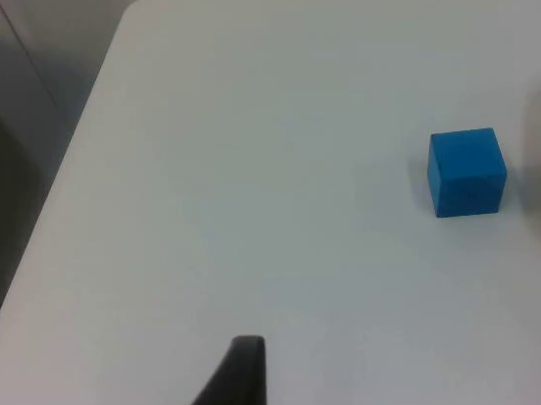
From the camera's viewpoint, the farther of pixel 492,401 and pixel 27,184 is pixel 27,184.
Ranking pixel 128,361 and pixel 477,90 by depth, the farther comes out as pixel 477,90.
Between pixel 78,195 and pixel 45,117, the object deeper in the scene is pixel 45,117.
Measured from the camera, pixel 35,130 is 98 centimetres away.
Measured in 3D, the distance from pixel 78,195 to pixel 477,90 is 39 centimetres.
